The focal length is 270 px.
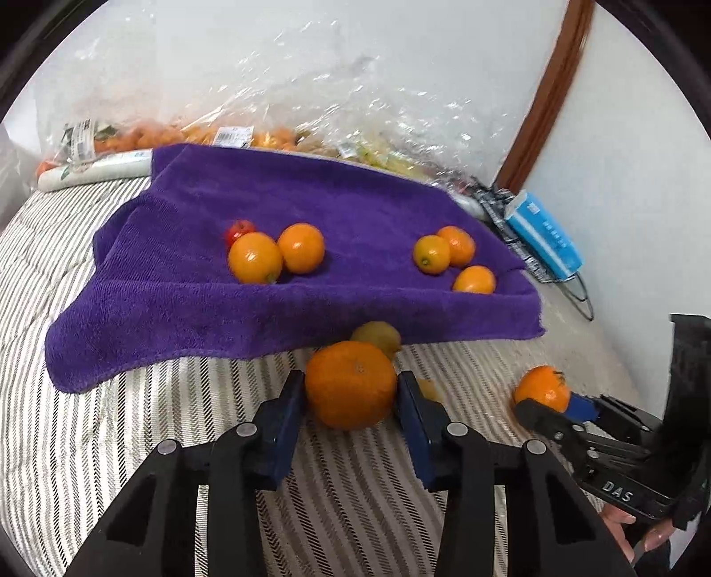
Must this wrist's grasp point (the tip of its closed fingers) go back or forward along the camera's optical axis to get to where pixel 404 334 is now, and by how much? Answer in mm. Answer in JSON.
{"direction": "forward", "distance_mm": 37}

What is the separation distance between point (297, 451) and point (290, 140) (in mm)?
369

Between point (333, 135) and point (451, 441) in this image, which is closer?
point (451, 441)

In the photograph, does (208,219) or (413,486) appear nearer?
(413,486)

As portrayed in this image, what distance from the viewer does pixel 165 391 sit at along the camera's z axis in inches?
4.16

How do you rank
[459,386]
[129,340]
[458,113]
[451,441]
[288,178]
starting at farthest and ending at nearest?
1. [458,113]
2. [288,178]
3. [459,386]
4. [129,340]
5. [451,441]

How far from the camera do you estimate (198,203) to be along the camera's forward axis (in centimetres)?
18.0

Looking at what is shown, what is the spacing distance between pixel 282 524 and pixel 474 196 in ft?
1.560

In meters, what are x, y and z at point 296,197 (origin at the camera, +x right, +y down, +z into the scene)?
(-0.054, -0.110, 0.253)

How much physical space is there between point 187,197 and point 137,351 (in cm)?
13.1

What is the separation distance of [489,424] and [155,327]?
19.9 cm

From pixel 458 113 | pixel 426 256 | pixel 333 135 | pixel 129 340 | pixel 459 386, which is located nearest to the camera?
pixel 129 340

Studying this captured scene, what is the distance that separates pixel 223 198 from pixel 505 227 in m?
0.401

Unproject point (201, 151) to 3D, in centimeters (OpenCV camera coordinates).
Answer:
(-15.0, -15.8, 21.1)

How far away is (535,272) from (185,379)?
1.428ft

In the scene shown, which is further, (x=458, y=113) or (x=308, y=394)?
(x=458, y=113)

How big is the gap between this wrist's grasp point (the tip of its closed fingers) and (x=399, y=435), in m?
0.041

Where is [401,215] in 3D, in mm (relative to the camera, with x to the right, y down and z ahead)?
(58, -108, 300)

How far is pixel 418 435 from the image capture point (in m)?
0.079

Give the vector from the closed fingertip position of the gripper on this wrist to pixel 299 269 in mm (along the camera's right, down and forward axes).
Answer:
(-32, -59, 38)

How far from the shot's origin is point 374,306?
144mm

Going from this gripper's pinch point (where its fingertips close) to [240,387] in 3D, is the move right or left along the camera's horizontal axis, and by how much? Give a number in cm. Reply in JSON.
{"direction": "left", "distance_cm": 5.4}

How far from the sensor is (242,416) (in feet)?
0.372

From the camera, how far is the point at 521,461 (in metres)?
0.060

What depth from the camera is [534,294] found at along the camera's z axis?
20.8cm

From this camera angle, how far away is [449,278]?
23.6cm

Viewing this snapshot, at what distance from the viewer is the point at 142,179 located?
0.711 ft
